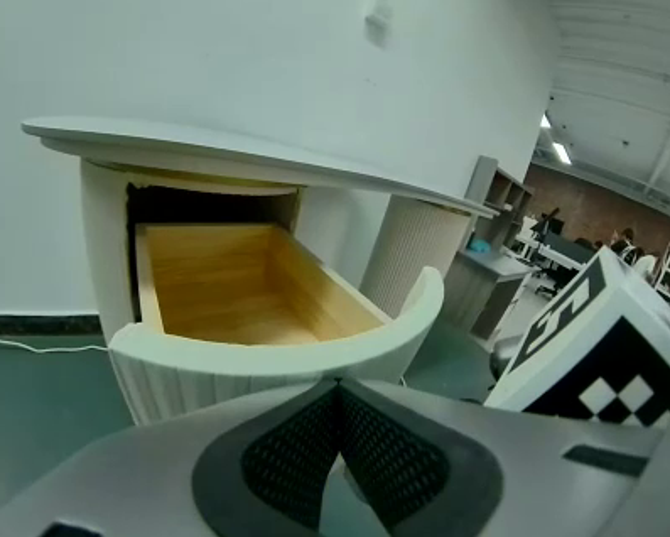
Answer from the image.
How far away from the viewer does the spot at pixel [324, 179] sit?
28.5 centimetres
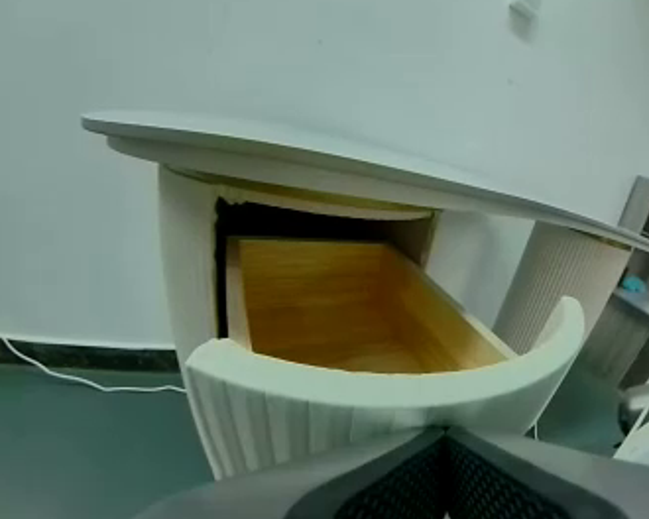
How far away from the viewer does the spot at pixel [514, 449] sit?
7.0 centimetres
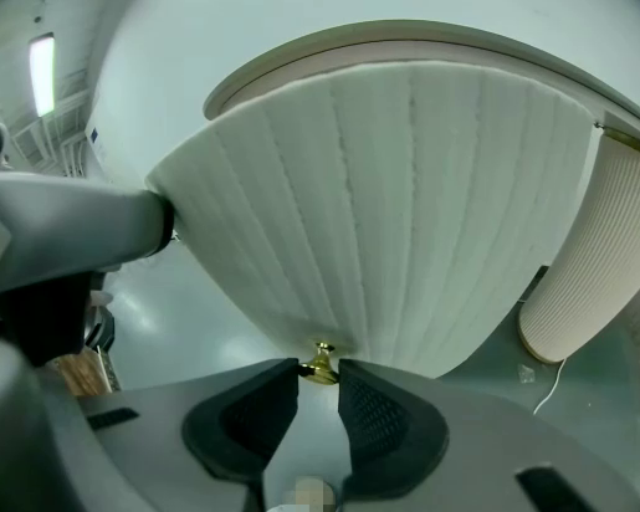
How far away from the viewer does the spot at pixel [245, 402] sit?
6.2 centimetres
